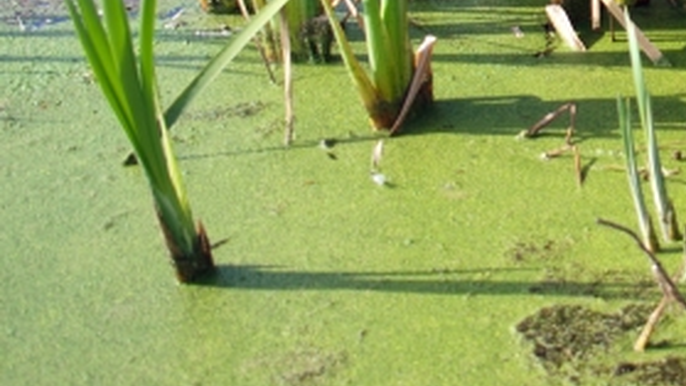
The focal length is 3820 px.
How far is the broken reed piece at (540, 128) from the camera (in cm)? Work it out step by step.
Endpoints: (521, 130), (584, 181)
True size: about 7.1 cm
Size in the image = sqrt((584 - 521)^2 + (181 - 130)^2) = 81 px
Distance = focal length * true size / size in the image = 3820 * 7.1 / 81 = 334.8 cm
